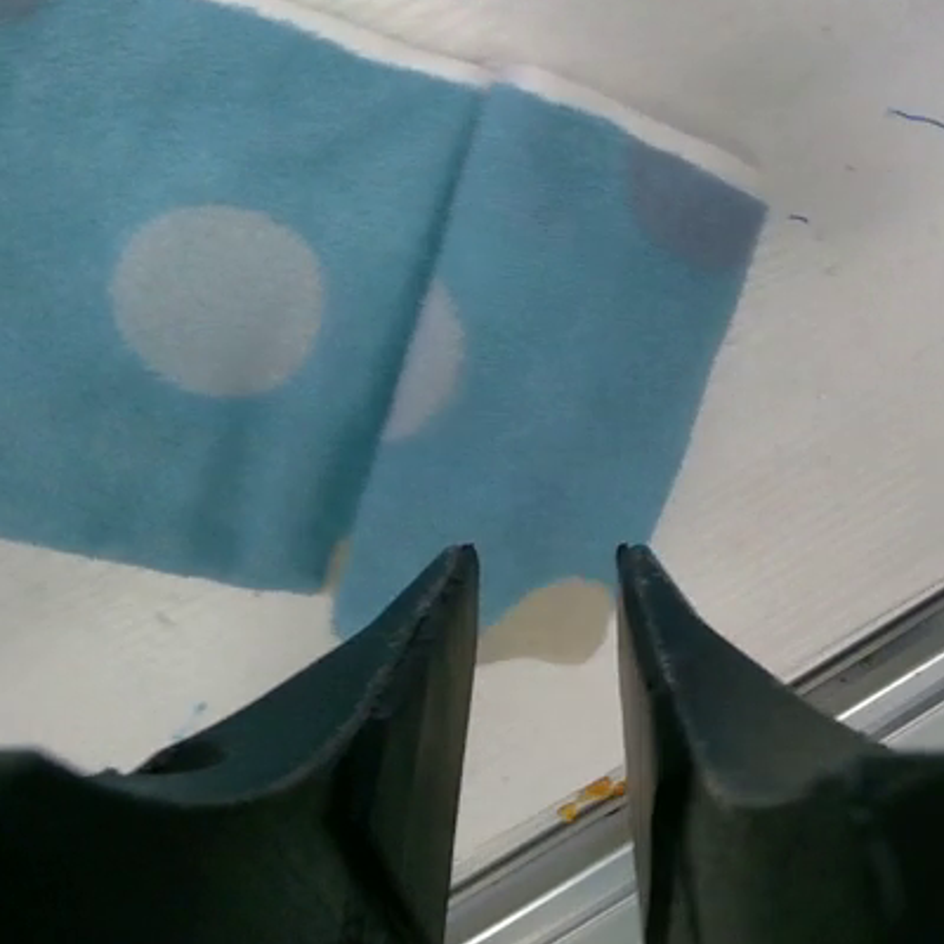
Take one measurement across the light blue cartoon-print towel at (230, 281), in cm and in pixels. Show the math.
True span ≈ 14.1 cm
Edges: (135, 563), (320, 16)
Apparent span = sqrt((320 - 135)^2 + (563 - 16)^2) = 577 px
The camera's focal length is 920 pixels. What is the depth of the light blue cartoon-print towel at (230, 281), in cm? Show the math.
Depth = focal length * true span / apparent span = 920 * 14.1 / 577 = 22.5 cm
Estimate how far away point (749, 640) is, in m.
0.281
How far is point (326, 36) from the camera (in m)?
0.211
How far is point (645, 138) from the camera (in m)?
0.234
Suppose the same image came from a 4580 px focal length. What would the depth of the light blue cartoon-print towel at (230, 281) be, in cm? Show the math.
Depth = focal length * true span / apparent span = 4580 * 14.1 / 577 = 111.9 cm
